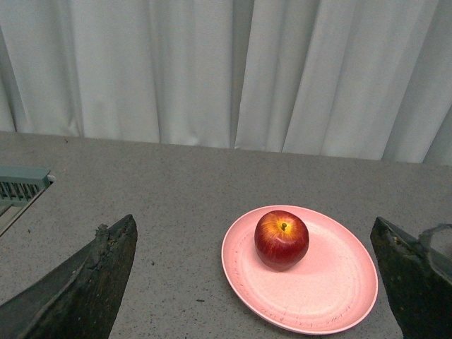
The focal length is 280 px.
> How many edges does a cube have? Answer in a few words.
Twelve edges
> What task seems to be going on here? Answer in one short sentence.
A gripper seems to be placing an apple on a plate or about to pick it up.
> With 50 cm more along my pointing direction, would I still be short of the apple @ (282, 239)?
no
> Give the horizontal offset in the image from the fingertips to the apple @ (282, 239). I need it in centimeters.
right by 6.8 cm
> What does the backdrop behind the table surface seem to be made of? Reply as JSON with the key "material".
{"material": "fabric"}
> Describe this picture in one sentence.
A dark red apple sits on a pink oval plate on a gray speckled surface, with pale curtains behind and dark gripper fingers at the sides.
